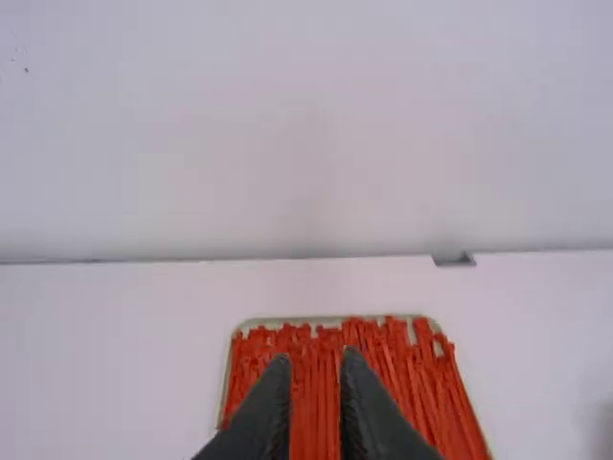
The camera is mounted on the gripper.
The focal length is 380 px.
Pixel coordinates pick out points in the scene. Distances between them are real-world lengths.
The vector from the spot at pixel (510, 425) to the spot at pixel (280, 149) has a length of 0.422 m.
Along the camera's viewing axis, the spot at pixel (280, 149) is 0.517 m out.
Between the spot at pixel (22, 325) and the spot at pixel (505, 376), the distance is 0.599 m.
